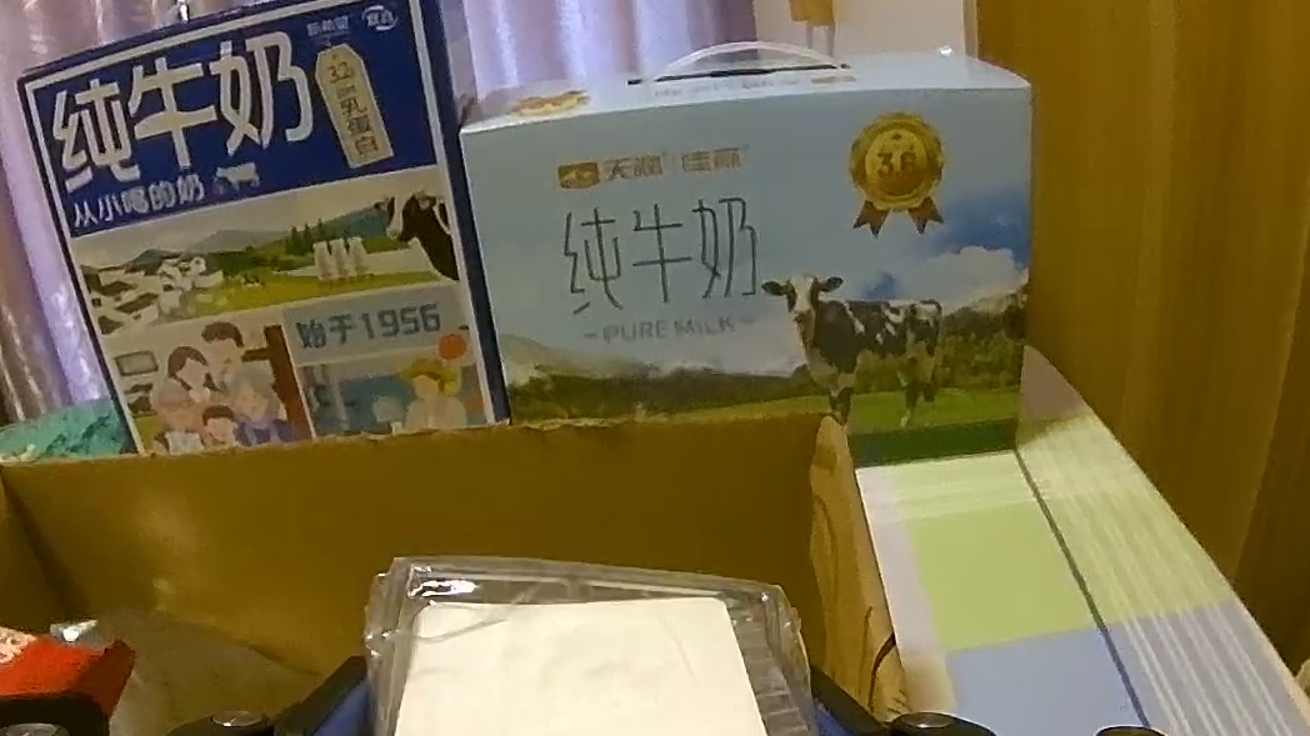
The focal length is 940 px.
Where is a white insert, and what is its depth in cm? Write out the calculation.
Pixel: (535, 712)
Endpoints: (395, 721), (750, 684)
Size in pixels = √((750 − 395)² + (721 − 684)²) = 357 px
Real size ≈ 4.8 cm
Distance = focal length × real size / size in pixels = 940 × 4.8 / 357 = 12.6 cm
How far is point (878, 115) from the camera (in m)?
0.394
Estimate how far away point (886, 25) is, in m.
0.656
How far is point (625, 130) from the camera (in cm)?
40.7
